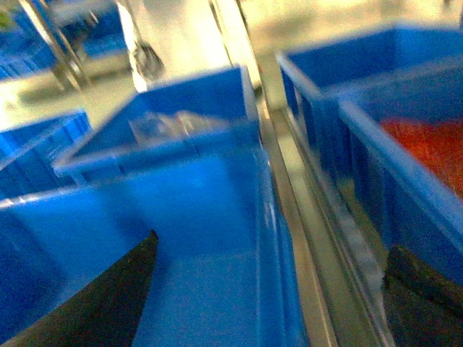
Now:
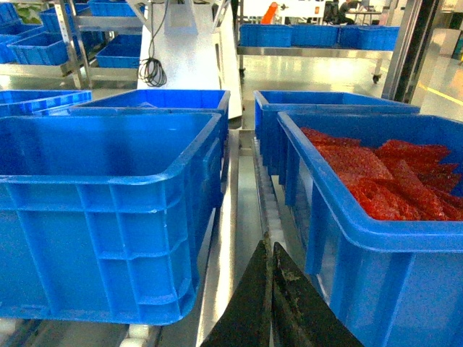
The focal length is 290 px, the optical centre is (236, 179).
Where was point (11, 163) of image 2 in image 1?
[8, 269]
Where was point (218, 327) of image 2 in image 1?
on the gripper
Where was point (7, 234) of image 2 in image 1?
out of view
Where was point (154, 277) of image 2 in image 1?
out of view
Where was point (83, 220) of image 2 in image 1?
out of view
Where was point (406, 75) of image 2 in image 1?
out of view
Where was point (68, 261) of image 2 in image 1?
out of view
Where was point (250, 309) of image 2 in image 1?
on the gripper
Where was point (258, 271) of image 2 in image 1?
on the gripper
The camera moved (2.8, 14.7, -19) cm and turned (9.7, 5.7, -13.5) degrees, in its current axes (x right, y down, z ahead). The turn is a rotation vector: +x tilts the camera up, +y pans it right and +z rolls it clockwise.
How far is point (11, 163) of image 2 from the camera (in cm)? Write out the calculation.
In image 1: (8, 269)
Lens distortion: small
With the camera's turn undone = (8, 269) rotated by (-9.7, -5.7, 13.5) degrees = (-82, 267)
Shift in y = 267 - 163 = 104 px
Pixels from centre = 267 - 179 = 88 px
Depth = (focal length × move down - pixels from centre × move ahead) / shift = (290 × 14.7 - 88 × (-19)) / 104 = (4263 - (-1672)) / 104 = 5935 / 104 = 57.1 cm
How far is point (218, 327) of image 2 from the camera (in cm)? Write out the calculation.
In image 1: it moves with the camera, so can't triangulate
Depth by eye ≈ 6.3 cm
